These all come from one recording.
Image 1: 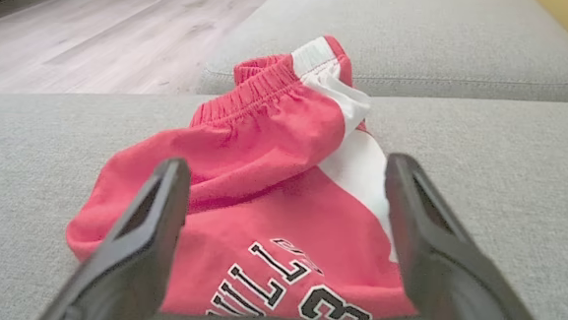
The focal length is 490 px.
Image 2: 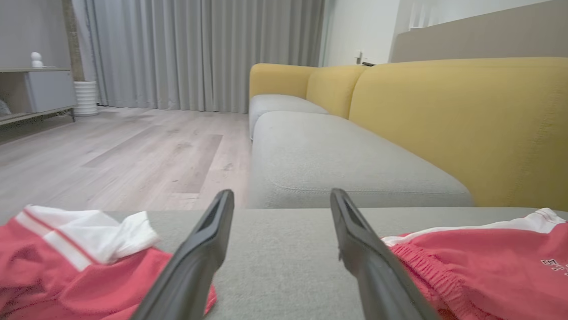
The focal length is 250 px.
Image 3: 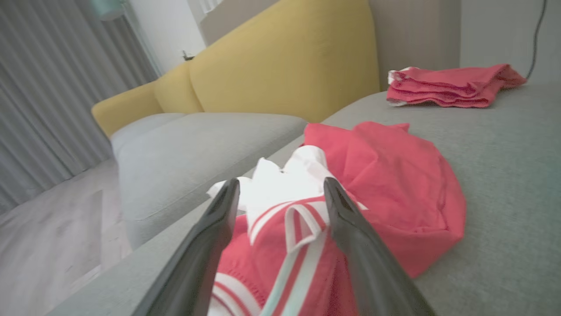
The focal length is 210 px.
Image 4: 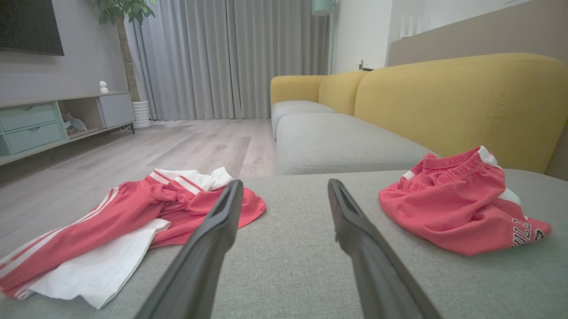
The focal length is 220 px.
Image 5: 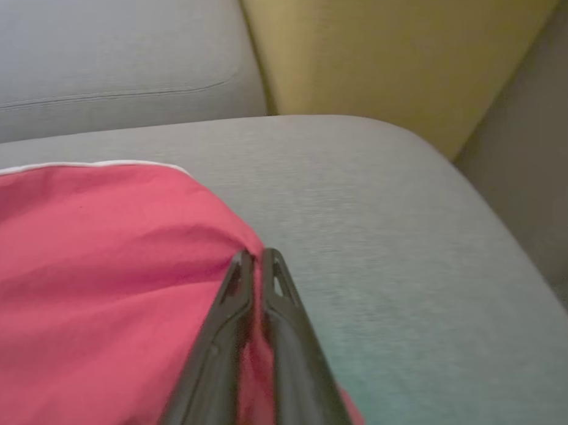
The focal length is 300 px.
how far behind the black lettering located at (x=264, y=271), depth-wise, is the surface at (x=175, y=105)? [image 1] Just about 10.1 in.
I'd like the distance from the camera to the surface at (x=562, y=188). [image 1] About 11.9 in.
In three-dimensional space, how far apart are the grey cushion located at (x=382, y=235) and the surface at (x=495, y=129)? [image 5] Estimated: 15.8 in.
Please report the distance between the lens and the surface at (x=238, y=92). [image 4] Approximately 140.4 in.
